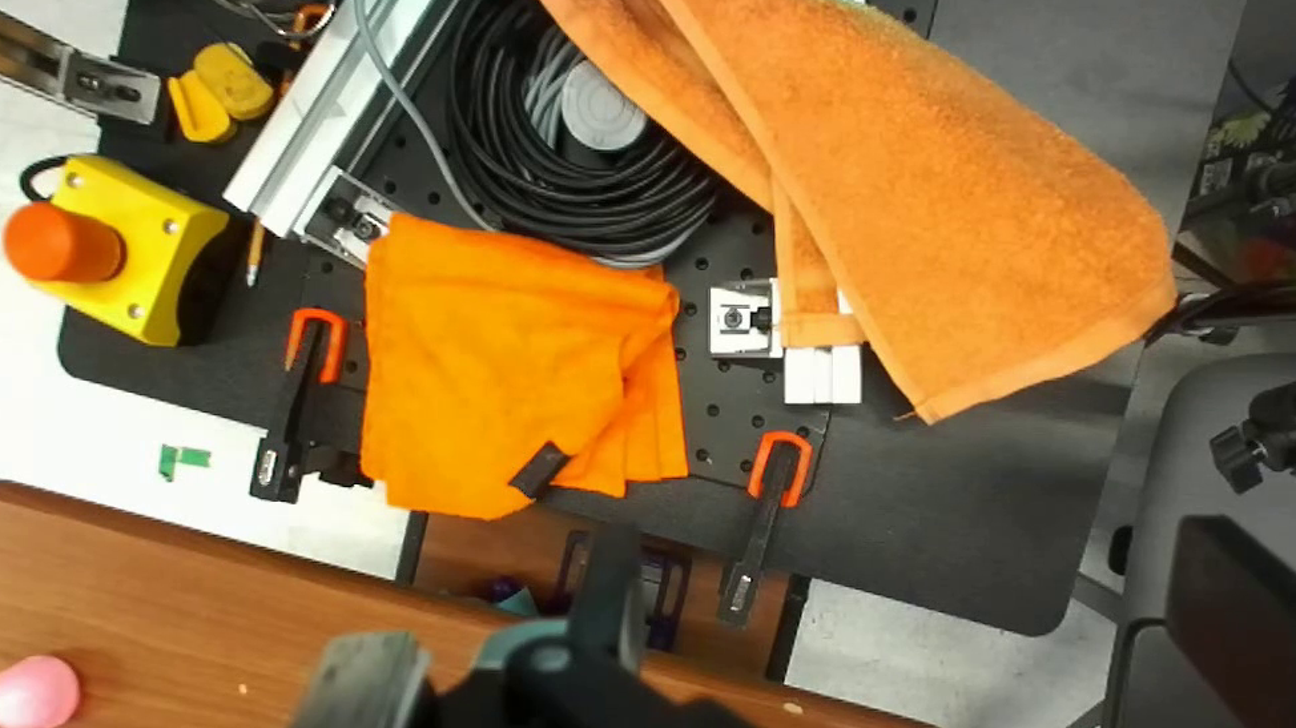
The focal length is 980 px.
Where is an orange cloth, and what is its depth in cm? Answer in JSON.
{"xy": [519, 333], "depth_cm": 51.4}
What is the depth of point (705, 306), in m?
0.533
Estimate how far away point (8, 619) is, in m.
0.579
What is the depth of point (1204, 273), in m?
1.097
